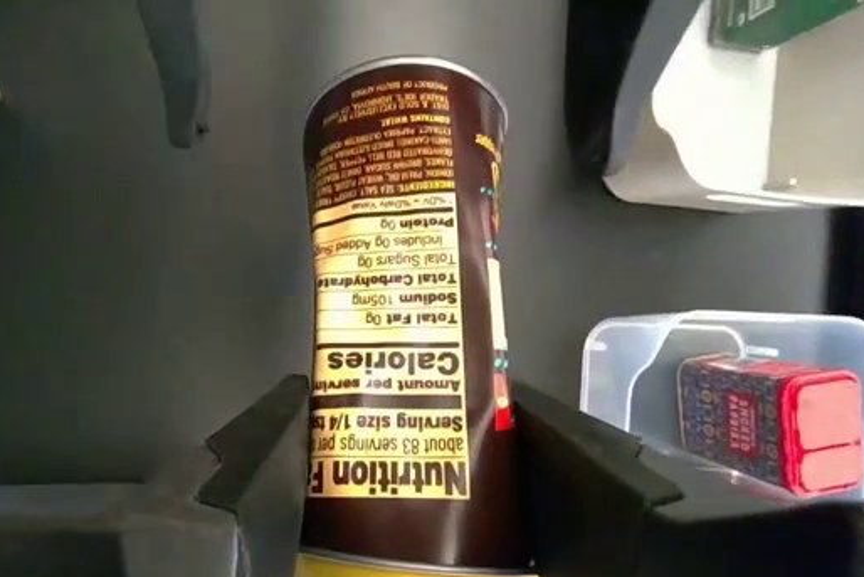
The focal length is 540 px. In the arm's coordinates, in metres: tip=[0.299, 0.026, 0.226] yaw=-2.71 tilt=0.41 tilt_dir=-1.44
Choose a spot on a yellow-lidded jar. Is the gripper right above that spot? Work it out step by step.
Yellow-lidded jar: pixel (400, 288)
Where the gripper would land: (409, 396)
Gap right in the image ≈ -0.004 m
Gap up in the image ≈ 0.020 m
Image right, in the arm's axes = (cos(yaw), sin(yaw)) = (cos(-2.71), sin(-2.71)) = (-0.908, -0.418)
Image up, in the arm's axes = (-sin(yaw), cos(yaw)) = (0.418, -0.908)
Move = gap right · image right + gap up · image up = -0.004 · (-0.908, -0.418) + 0.020 · (0.418, -0.908) = (0.012, -0.016) m
Goal = tip + move = (0.299, 0.026) + (0.012, -0.016) = (0.311, 0.010) m
Distance to move = √(0.012² + (-0.016)²) = 0.02000 m
Lined up (within 0.02 m)? 0.02000 ≥ 0.02, so no
